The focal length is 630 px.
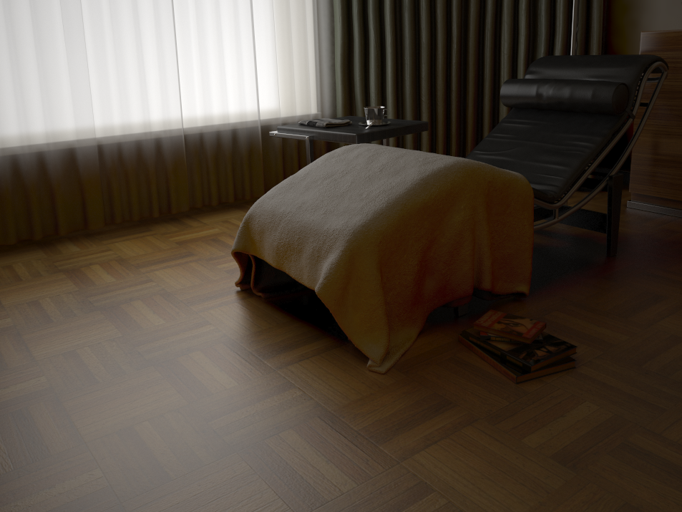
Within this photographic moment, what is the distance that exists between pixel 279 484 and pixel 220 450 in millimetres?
188

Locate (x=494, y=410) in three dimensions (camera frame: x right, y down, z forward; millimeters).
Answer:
(377, 376, 1588)

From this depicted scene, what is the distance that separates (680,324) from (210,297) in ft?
5.18

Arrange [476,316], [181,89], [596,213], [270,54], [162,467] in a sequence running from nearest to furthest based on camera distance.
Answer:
[162,467] → [476,316] → [596,213] → [181,89] → [270,54]

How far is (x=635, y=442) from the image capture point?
1.45m

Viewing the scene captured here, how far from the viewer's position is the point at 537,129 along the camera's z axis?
2.71m

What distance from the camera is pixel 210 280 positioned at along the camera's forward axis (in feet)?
8.23

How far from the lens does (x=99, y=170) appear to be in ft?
10.1

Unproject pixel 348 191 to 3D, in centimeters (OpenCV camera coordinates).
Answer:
(2, -21, 200)

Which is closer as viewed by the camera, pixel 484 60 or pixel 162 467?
pixel 162 467

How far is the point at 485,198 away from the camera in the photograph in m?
2.04

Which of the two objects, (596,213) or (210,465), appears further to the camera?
(596,213)

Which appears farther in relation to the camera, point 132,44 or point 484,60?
point 484,60

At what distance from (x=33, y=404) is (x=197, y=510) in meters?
0.66

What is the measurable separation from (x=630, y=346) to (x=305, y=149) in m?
2.38

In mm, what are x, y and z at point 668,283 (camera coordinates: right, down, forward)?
(1186, 100, 2312)

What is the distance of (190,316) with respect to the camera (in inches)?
85.9

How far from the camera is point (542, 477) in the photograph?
1.35 m

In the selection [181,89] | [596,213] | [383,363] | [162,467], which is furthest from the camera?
[181,89]

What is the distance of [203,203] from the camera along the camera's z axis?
3498 millimetres

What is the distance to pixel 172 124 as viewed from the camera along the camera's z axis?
3.25 meters

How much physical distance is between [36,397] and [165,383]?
1.10ft

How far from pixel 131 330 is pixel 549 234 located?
6.14 ft
